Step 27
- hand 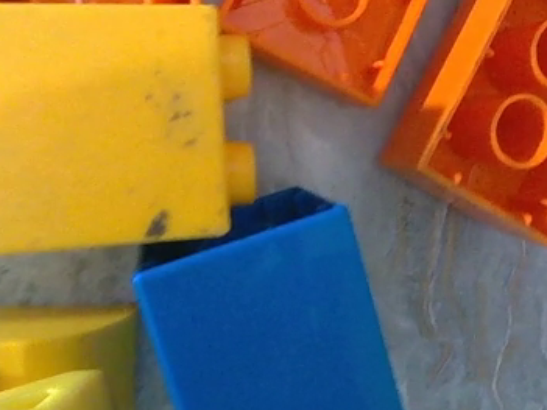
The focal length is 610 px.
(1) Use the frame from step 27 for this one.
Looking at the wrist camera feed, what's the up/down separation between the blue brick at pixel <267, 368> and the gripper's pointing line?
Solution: Up: 0.8 cm.
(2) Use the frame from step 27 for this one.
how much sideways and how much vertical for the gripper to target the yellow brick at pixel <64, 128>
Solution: Left: 3.5 cm, up: 4.3 cm.
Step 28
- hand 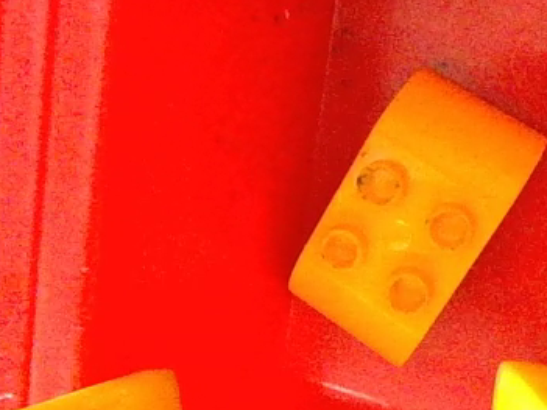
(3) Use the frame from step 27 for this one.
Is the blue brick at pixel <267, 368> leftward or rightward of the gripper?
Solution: Left.
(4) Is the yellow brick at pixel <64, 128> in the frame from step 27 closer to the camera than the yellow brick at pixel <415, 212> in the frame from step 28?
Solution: Yes.
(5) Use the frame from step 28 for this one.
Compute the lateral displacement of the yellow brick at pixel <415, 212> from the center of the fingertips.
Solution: Right: 1.6 cm.
